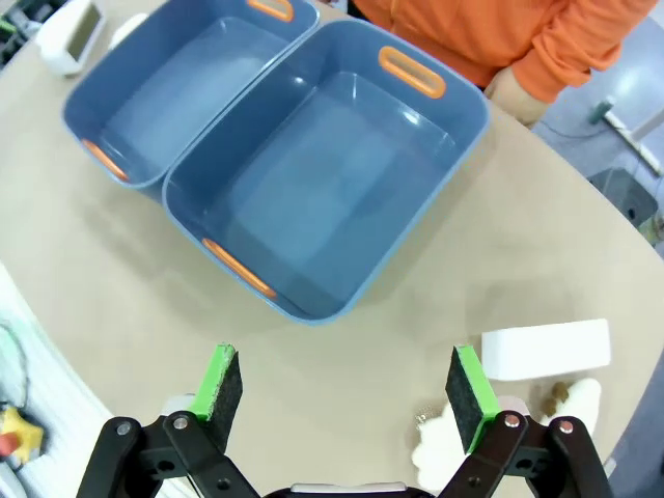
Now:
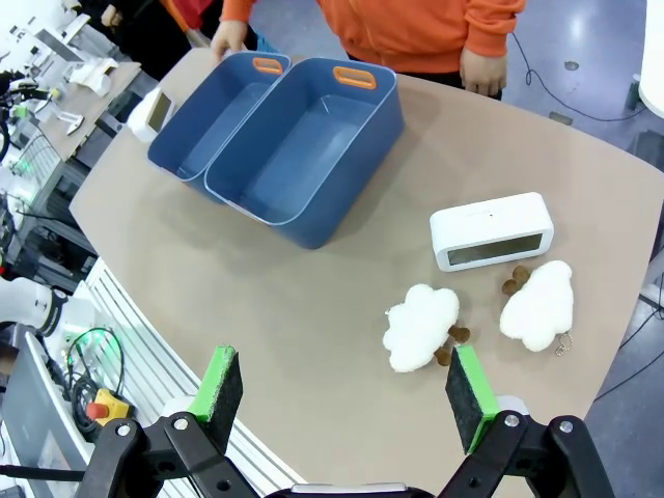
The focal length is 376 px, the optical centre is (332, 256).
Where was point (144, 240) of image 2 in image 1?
[50, 235]
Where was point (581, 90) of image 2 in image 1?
hidden
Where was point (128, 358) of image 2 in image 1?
[30, 364]
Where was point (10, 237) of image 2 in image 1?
out of view
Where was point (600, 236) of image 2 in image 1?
[624, 346]
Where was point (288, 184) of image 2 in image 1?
[284, 204]
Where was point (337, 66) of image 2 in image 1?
[388, 47]
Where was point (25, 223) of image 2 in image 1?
out of view
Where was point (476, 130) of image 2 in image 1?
[536, 190]
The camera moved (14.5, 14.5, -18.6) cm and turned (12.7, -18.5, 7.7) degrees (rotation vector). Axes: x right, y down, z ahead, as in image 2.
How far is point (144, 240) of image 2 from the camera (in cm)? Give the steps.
In image 1: (50, 235)
Lens distortion: too large to triangulate
Estimated depth ≈ 67.8 cm
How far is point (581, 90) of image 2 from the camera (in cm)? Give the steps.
In image 1: hidden, so can't triangulate
Estimated depth ≈ 140.2 cm
